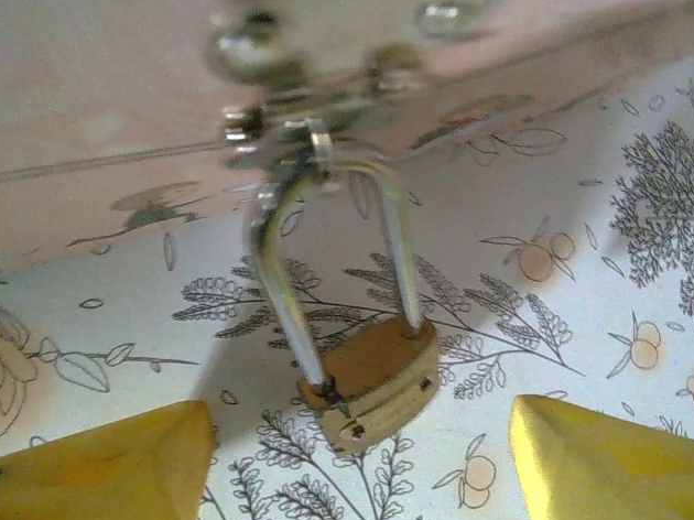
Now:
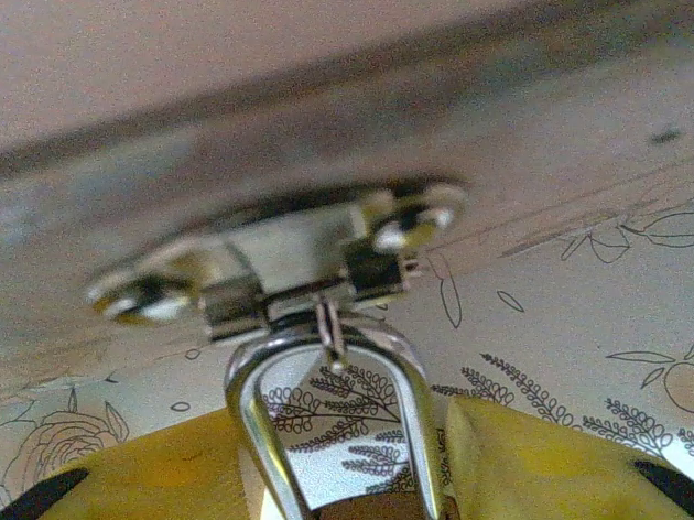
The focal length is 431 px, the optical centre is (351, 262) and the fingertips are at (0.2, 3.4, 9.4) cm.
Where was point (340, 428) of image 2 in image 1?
[264, 311]
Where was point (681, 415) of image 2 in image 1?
[528, 283]
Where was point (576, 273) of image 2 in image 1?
[459, 174]
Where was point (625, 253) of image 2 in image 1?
[494, 159]
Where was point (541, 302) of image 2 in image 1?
[434, 197]
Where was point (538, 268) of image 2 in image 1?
[431, 169]
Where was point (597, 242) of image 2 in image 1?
[475, 149]
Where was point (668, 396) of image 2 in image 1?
[520, 269]
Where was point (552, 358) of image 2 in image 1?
[441, 243]
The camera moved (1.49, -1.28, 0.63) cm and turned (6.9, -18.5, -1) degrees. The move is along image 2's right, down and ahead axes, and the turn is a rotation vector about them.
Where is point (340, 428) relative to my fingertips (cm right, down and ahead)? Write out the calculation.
Same point in image 1: (264, 311)
Lens distortion: small
Without the rotation = (264, 311) rotated by (-6.9, 18.5, 1) degrees = (403, 364)
Parallax in y = 364 - 428 = -64 px
Pixels from centre = 364 - 262 = 102 px
Depth = (focal length · move down - pixels from centre · move ahead) / parallax = (431 · (-1.28) - 102 · 0.63) / (-64) = (-551.68 - 64.26) / (-64) = -615.94 / (-64) = 9.6 cm
Right of the camera = (x - centre x) · depth / focal length = (340 - 351) · 9.6 / 431 = -0.2 cm
Down from the camera = (y - centre y) · depth / focal length = (428 - 262) · 9.6 / 431 = 3.7 cm
From the fingertips = (right, down, depth) - fingertips = (-0.2, 3.7, 9.6) - (0.2, 3.4, 9.4) = (-0.4, 0.3, 0.2) cm
Between the fingers? yes
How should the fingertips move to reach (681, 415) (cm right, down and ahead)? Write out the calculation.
Same point in image 1: (528, 283)
Lens distortion: small
Without the rotation = (528, 283) rotated by (-6.9, 18.5, 1) degrees = (727, 352)
Parallax in y = 352 - 415 = -63 px
Pixels from centre = 352 - 262 = 90 px
Depth = (focal length · move down - pixels from centre · move ahead) / parallax = (431 · (-1.28) - 90 · 0.63) / (-63) = (-551.68 - 56.7) / (-63) = -608.38 / (-63) = 9.7 cm
Right of the camera = (x - centre x) · depth / focal length = (681 - 351) · 9.7 / 431 = 7.4 cm
Down from the camera = (y - centre y) · depth / focal length = (415 - 262) · 9.7 / 431 = 3.4 cm
From the fingertips = (right, down, depth) - fingertips = (7.4, 3.4, 9.7) - (0.2, 3.4, 9.4) = (7.2, 0.0, 0.3) cm
Between the fingers? no
